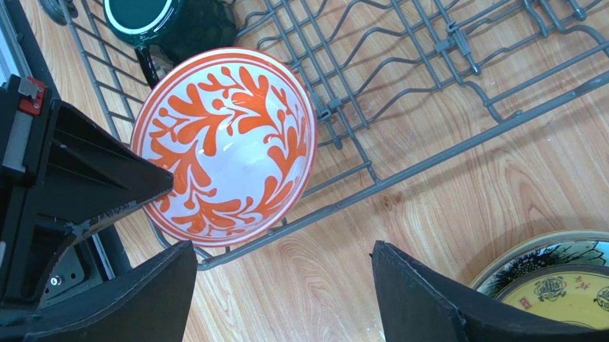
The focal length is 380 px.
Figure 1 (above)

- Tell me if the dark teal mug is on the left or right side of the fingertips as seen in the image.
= left
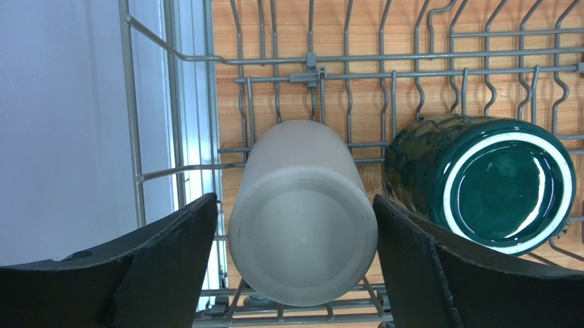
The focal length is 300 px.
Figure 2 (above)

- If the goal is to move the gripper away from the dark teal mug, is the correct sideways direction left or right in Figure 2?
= left
